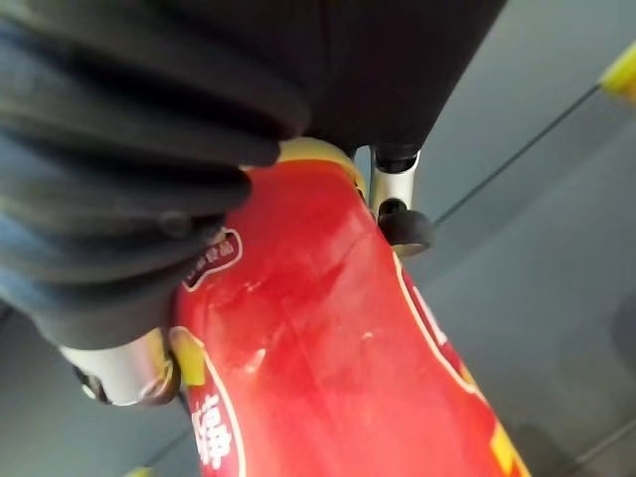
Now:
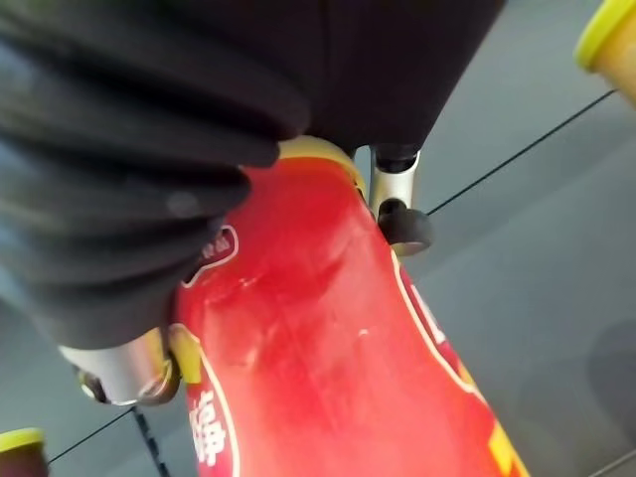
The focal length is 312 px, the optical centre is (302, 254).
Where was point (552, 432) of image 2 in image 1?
[597, 408]
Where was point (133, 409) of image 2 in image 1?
hidden
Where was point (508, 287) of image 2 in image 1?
[543, 280]
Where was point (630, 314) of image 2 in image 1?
out of view
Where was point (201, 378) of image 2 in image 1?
on the gripper
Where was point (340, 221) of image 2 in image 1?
moved
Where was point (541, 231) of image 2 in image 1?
[569, 223]
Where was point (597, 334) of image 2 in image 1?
[632, 314]
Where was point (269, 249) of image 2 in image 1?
moved
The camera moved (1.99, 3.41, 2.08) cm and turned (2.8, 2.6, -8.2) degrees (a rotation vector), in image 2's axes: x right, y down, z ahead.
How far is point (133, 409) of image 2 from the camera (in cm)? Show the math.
Match in image 1: hidden, so can't triangulate
Estimated depth ≈ 28.8 cm
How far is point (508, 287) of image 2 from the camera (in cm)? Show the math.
Match in image 1: (543, 280)
Lens distortion: small
With the camera's turn undone = (543, 280) rotated by (-2.8, -2.6, 8.2) degrees = (516, 327)
Disparity in y = 327 − 287 = 40 px
Pixels from centre = 327 − 254 = 73 px
Depth = (focal length × move down − pixels from centre × move ahead) / disparity = (312 × 3.41 − 73 × 2.08) / 40 = (1063.92 − 151.84) / 40 = 912.08 / 40 = 22.8 cm
